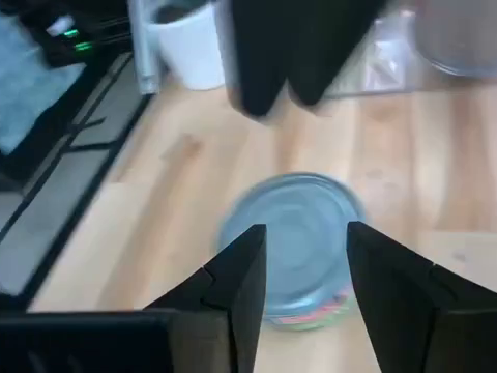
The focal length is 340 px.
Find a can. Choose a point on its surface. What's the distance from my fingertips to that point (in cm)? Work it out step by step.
Where the fingertips would meet: pixel (312, 243), depth ≈ 10.9 cm
Can: pixel (287, 249), depth ≈ 18.1 cm
Forward = object depth − fingertip depth = 18.1 − 10.9 = 7.2 cm
Right of the fingertips ≈ -0.6 cm
Down from the fingertips ≈ 1.5 cm
Straight-line distance = √(forward² + right² + down²) = √(7.2² + (-0.6)² + 1.5²) = 7.4 cm
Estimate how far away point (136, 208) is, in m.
0.283
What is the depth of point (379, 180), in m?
0.224
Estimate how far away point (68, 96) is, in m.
2.063
